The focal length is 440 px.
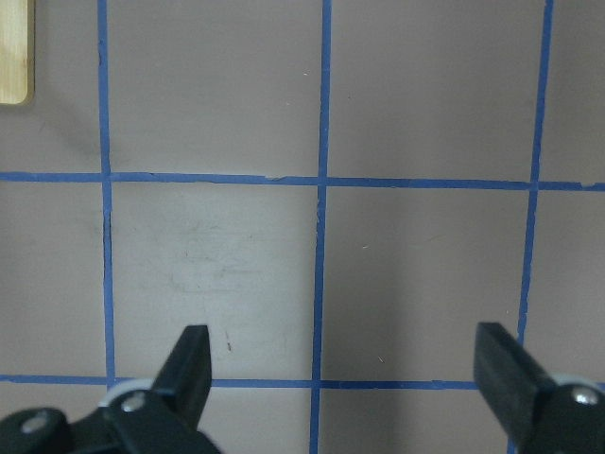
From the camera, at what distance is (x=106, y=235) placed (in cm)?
49.4

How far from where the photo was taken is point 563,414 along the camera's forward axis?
0.095 meters

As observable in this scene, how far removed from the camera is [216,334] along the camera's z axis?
0.504 meters

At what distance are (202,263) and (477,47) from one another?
0.392 meters

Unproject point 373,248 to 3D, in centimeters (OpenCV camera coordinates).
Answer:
(7.9, 2.2, 50.0)

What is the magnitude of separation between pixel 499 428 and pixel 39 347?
0.544m

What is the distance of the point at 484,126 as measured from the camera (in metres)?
0.494

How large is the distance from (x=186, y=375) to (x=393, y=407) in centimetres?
45.6

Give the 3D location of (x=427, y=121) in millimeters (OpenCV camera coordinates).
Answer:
(138, -120, 492)

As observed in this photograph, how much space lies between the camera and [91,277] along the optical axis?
1.630 feet

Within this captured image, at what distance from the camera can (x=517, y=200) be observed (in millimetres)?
500

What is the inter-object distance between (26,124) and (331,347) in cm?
42.3

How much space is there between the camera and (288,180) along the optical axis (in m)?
0.494

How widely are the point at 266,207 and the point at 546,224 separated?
0.322 metres

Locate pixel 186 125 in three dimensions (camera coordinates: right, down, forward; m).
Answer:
(-0.132, -0.115, 0.488)

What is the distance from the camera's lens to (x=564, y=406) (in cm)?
9.8

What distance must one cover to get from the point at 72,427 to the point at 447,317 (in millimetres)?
465

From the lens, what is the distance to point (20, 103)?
0.479 meters
